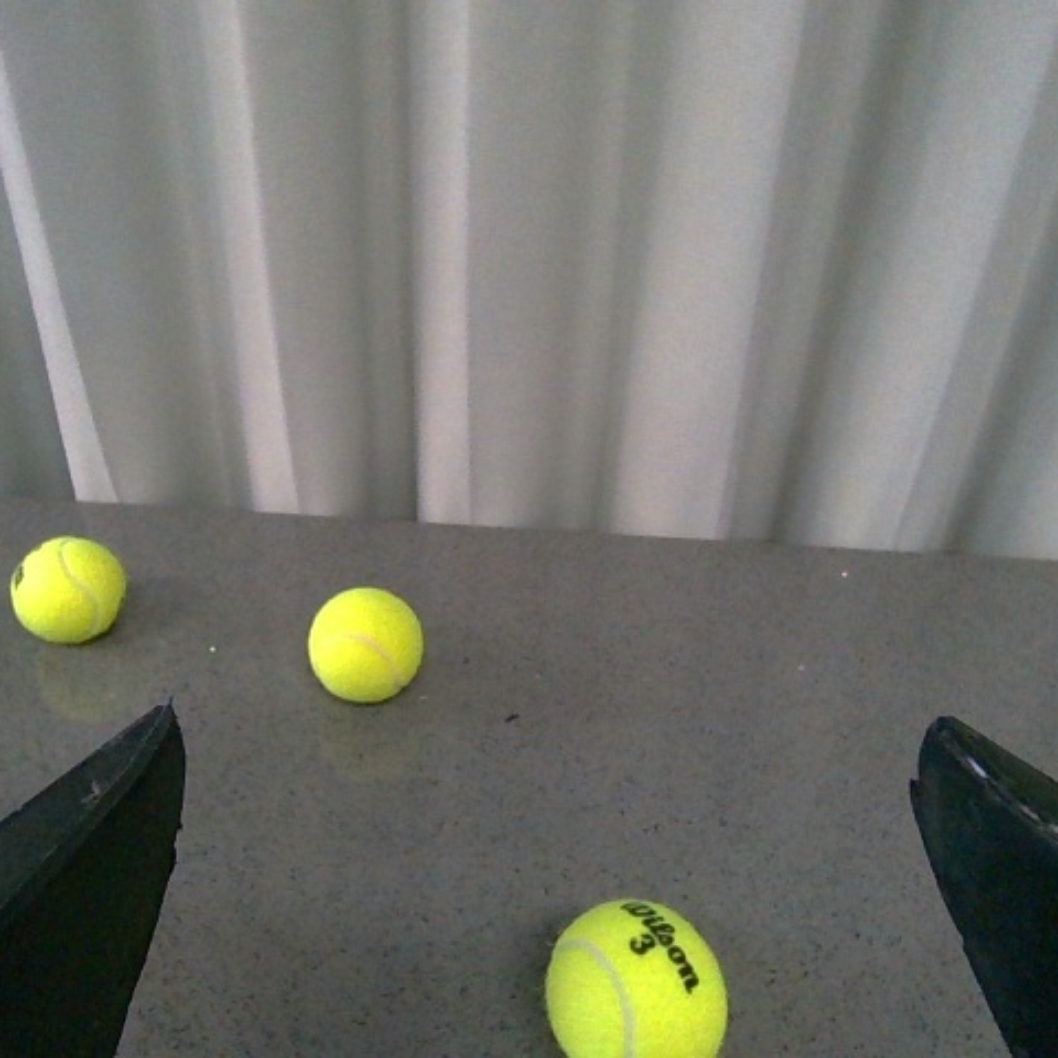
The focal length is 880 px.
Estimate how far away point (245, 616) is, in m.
0.60
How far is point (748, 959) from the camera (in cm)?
38.5
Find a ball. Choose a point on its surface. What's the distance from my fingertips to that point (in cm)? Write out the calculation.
Where the fingertips would meet: pixel (532, 736), depth ≈ 10.0 cm
Ball: pixel (635, 990), depth ≈ 30.8 cm
Forward = object depth - fingertip depth = 30.8 - 10.0 = 20.8 cm
Right of the fingertips ≈ 5.3 cm
Down from the fingertips ≈ 13.7 cm
Distance = sqrt(forward^2 + right^2 + down^2) = sqrt(20.8^2 + 5.3^2 + 13.7^2) = 25.5 cm
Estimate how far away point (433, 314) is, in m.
0.64
